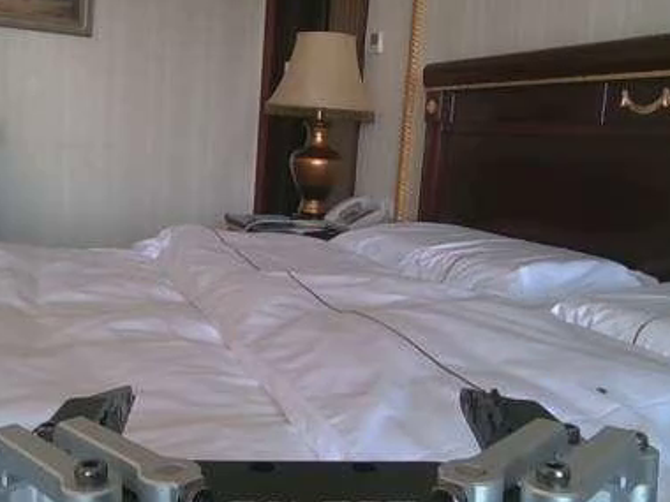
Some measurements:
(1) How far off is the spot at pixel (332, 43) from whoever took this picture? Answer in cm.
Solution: 261.3
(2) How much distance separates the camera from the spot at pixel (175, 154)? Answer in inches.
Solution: 150.7
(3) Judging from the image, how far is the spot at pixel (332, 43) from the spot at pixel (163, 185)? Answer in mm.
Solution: 1604
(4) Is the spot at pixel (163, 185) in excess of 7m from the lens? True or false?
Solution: false
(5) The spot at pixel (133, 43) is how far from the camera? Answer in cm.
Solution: 361.6
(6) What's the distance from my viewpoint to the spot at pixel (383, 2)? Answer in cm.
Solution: 276.6
